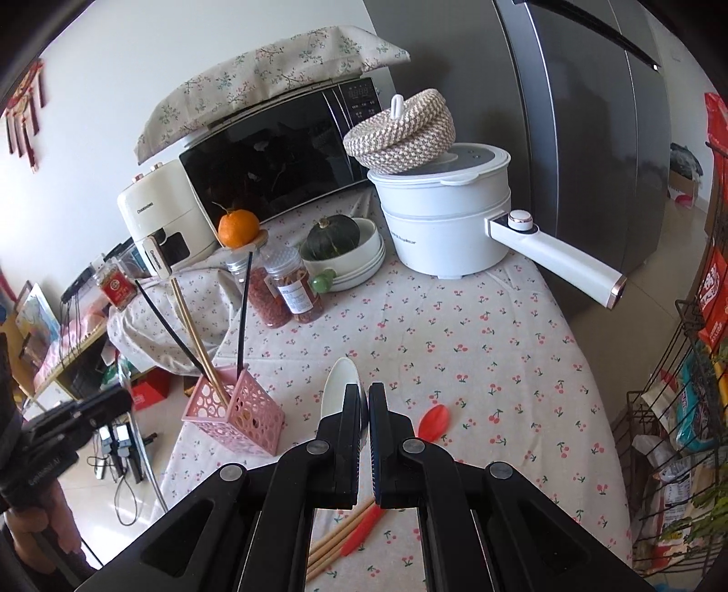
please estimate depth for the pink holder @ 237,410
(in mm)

Estimated at 260 mm.

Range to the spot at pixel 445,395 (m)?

Around 0.304 m.

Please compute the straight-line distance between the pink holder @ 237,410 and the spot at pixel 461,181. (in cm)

That's roughly 36.4 cm.

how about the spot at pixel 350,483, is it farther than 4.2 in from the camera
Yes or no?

no

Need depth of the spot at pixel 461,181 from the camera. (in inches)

11.7 in or so.

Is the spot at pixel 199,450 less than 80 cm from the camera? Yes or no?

yes

